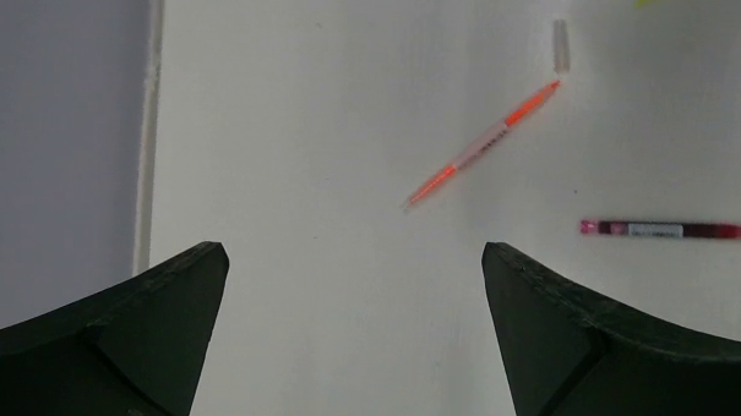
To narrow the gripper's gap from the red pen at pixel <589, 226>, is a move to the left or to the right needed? right
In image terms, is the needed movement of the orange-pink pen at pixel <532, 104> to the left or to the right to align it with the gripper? left
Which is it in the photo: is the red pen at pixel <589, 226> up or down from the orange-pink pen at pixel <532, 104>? down
